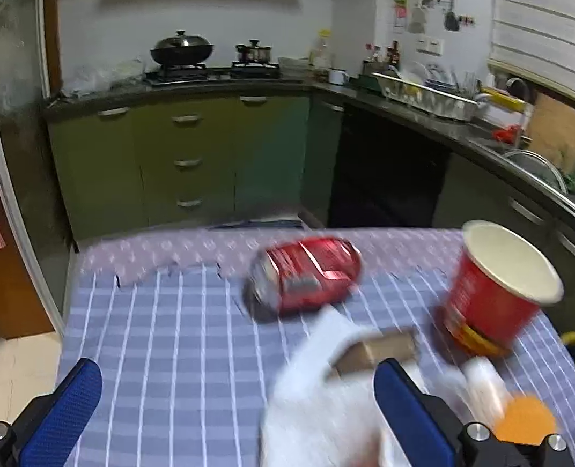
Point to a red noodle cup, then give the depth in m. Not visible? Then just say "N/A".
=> (493, 296), 0.27 m
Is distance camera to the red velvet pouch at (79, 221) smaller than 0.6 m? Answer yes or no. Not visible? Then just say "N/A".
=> N/A
